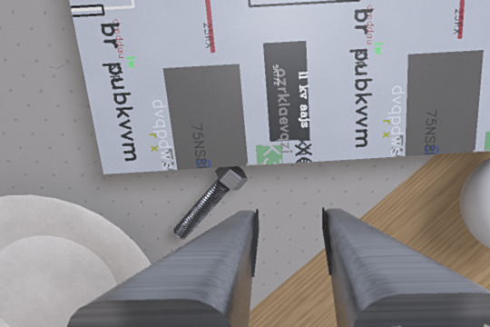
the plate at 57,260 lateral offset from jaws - 14.4 centimetres to the left
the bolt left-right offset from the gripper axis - 4.5 centimetres to the left
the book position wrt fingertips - 1.1 centimetres to the right, 2.2 centimetres up, 10.6 centimetres forward
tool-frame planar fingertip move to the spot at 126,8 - 7.8 centimetres to the left, 5.6 centimetres up
